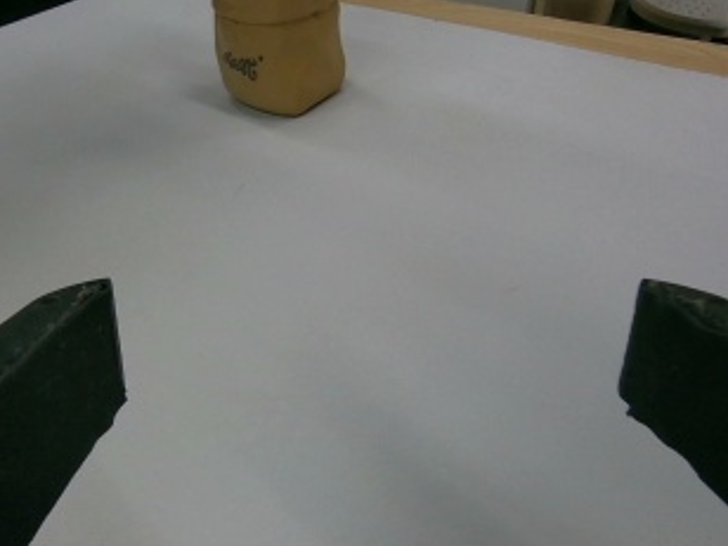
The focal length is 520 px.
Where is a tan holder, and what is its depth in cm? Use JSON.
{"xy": [280, 43], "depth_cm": 29.3}
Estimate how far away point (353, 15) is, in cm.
44.3
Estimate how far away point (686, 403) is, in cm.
7.6
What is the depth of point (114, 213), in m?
0.272
